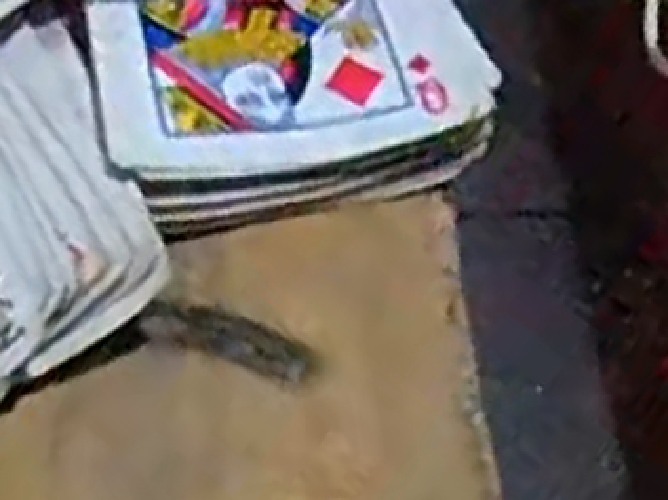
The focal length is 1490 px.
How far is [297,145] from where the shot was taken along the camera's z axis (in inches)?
9.74

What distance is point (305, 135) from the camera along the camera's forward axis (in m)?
0.249

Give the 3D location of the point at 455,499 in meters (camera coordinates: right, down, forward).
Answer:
(0.018, 0.037, 0.218)

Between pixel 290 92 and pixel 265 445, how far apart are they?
0.067 metres

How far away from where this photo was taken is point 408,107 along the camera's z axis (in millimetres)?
253

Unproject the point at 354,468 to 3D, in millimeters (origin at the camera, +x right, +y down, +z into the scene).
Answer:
(3, 33, 221)

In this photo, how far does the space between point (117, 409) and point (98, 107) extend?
54 mm

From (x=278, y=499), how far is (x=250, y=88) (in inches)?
2.97

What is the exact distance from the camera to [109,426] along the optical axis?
0.740 feet

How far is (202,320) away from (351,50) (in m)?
0.059

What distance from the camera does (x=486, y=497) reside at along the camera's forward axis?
218 mm

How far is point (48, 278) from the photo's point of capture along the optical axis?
0.743 feet

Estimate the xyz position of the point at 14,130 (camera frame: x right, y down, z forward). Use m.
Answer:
(-0.053, -0.020, 0.248)

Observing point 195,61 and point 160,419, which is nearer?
point 160,419

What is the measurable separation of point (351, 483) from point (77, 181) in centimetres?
6.7

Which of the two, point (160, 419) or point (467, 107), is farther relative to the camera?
point (467, 107)

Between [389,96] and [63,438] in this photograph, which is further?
[389,96]

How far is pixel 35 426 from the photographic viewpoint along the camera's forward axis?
0.225 m

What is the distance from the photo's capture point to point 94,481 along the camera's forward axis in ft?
0.721

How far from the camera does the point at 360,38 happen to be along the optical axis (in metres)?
0.266
